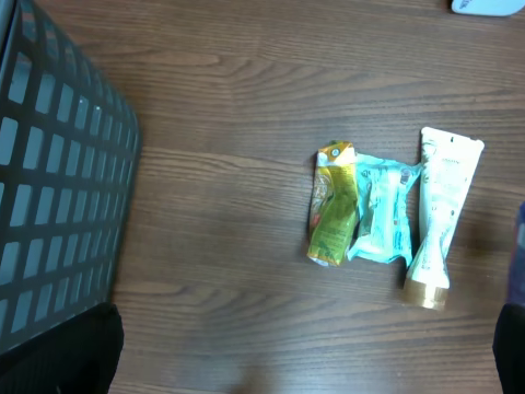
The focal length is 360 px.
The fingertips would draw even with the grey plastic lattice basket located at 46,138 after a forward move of 15 cm.
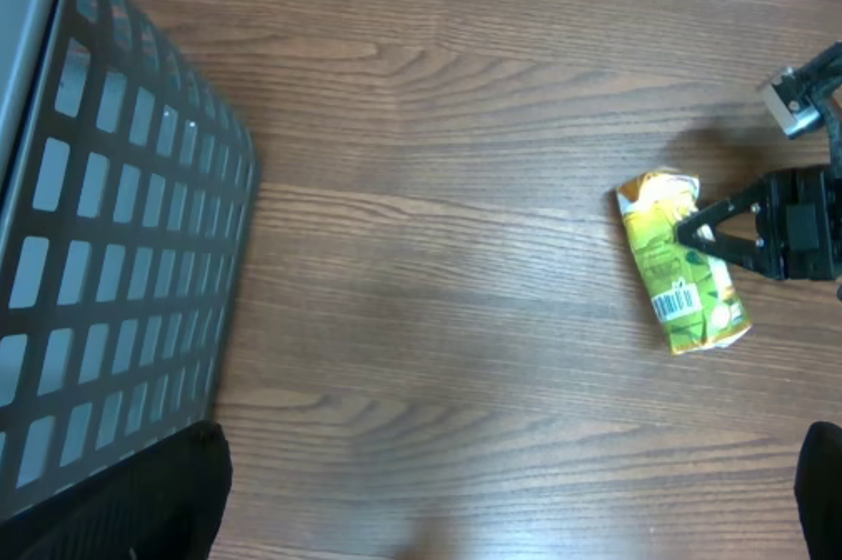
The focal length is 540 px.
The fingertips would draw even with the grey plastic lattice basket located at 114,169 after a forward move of 15 cm.
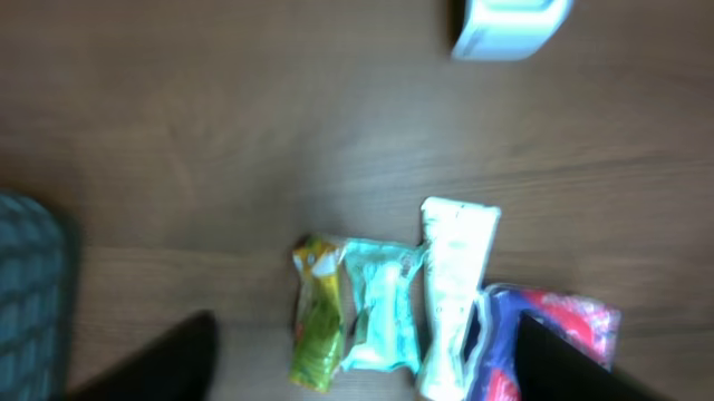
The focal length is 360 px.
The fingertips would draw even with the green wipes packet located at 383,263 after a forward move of 21 cm.
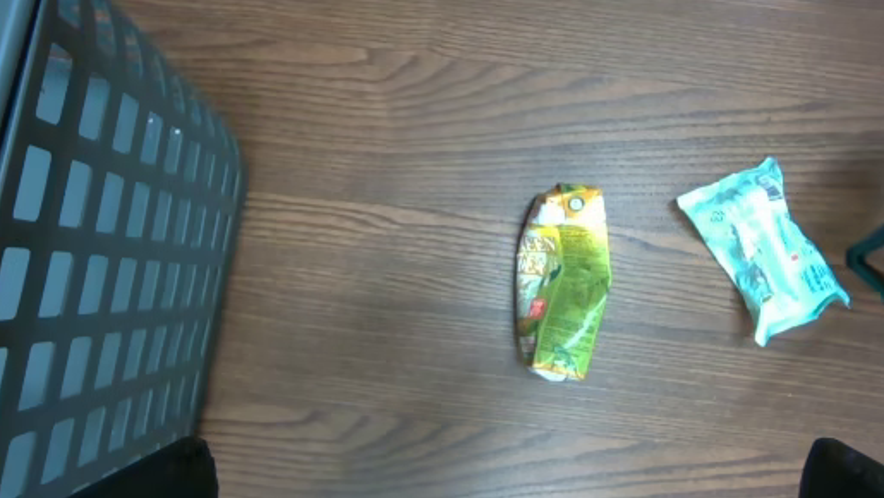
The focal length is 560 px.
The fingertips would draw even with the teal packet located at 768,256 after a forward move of 32 cm.
